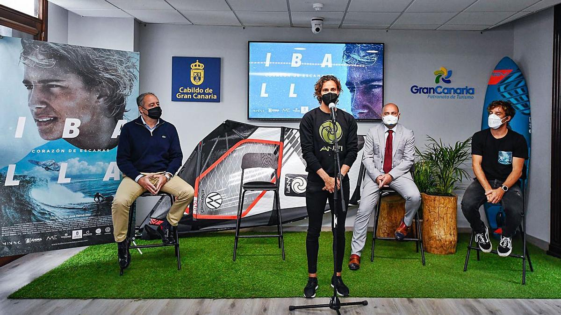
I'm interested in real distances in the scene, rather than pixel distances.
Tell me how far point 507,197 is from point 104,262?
3.62 metres

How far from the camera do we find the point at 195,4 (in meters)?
4.12

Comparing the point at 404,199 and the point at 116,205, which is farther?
the point at 404,199

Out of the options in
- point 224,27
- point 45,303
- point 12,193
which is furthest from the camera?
point 224,27

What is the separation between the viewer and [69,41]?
470 centimetres

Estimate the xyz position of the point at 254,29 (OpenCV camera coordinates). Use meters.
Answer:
(-0.32, -1.57, 5.01)

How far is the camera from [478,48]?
5051 millimetres

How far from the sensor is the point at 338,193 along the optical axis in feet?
9.41

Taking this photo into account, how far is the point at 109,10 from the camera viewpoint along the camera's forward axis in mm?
4426

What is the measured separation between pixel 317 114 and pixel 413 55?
274 cm

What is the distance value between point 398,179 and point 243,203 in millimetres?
1849

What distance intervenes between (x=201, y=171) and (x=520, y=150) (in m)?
3.29

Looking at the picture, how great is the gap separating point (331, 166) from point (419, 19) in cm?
263

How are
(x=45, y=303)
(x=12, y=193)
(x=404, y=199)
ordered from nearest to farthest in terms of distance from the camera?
(x=45, y=303), (x=12, y=193), (x=404, y=199)

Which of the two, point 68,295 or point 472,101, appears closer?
point 68,295

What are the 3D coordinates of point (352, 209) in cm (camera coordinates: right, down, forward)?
(89, 64, 507)

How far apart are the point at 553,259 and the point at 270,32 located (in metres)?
3.88

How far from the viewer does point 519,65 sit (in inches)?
193

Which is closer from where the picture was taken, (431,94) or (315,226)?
(315,226)

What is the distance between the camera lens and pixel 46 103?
136 inches

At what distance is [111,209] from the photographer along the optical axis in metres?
3.63

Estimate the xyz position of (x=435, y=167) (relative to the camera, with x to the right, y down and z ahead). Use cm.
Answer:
(173, 11, 456)

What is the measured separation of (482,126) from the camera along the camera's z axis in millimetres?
5031
